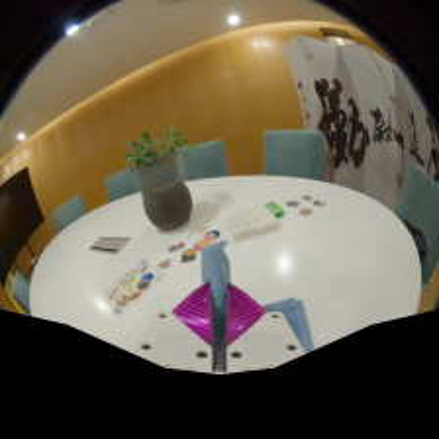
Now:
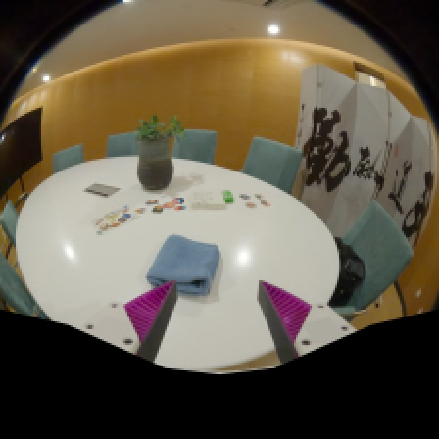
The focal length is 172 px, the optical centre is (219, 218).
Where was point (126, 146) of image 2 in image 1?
[127, 184]
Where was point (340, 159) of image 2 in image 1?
[357, 129]
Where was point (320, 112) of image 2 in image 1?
[322, 85]
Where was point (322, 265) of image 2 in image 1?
[407, 258]
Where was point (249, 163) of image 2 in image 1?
[270, 162]
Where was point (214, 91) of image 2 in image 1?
[200, 101]
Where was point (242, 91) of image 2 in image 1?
[228, 92]
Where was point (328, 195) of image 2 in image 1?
[357, 171]
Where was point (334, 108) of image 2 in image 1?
[332, 77]
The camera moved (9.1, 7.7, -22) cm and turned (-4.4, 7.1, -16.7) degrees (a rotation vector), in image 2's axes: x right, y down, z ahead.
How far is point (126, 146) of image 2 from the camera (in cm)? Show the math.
Same point in image 1: (127, 184)
Lens distortion: too large to triangulate
Depth ≈ 161.3 cm
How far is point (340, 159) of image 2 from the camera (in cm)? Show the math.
Same point in image 1: (357, 129)
Lens distortion: too large to triangulate
Depth ≈ 122.1 cm
